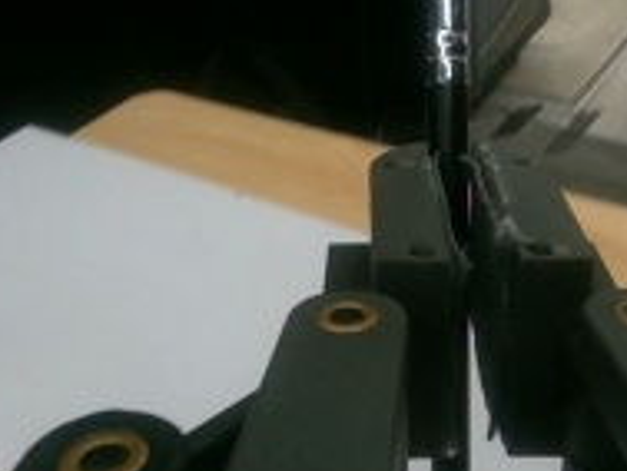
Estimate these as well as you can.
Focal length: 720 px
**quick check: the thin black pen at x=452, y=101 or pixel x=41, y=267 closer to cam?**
thin black pen at x=452, y=101

